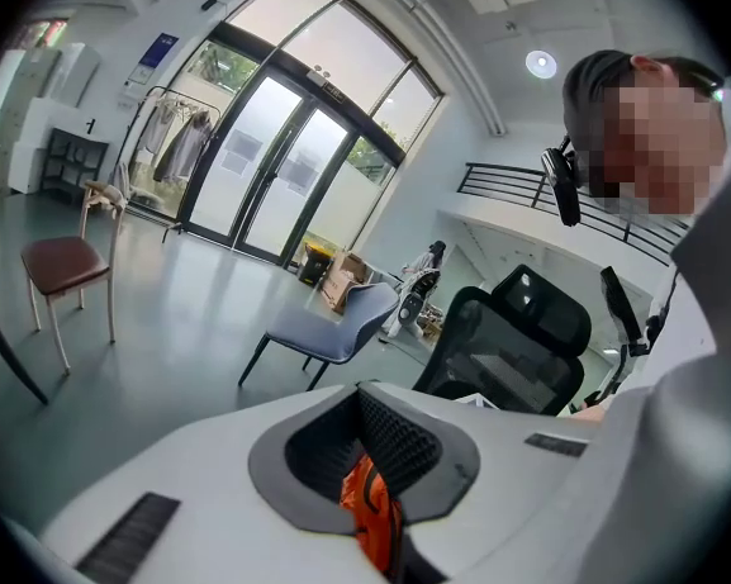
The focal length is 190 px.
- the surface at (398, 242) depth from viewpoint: 3.46 m.
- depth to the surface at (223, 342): 1.11 m.
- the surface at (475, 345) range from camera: 0.57 m.
